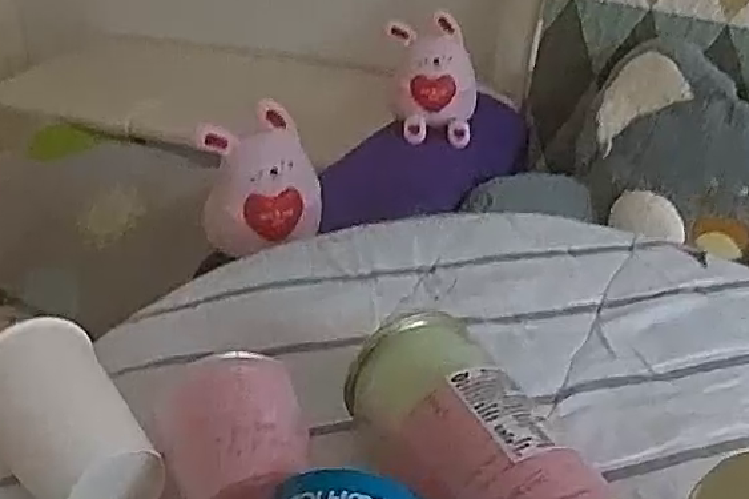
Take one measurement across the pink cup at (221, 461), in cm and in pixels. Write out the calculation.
True size ≈ 6.1 cm
Edges: (170, 480), (309, 430)
Size in pixels = √((309 - 170)² + (480 - 430)²) = 148 px
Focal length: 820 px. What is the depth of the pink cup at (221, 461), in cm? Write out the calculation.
Depth = focal length × true size / size in pixels = 820 × 6.1 / 148 = 33.8 cm
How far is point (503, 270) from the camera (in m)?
0.506
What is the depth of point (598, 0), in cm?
101.6
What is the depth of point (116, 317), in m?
1.147
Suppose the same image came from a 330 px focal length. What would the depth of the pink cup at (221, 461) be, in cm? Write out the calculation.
Depth = focal length × true size / size in pixels = 330 × 6.1 / 148 = 13.6 cm
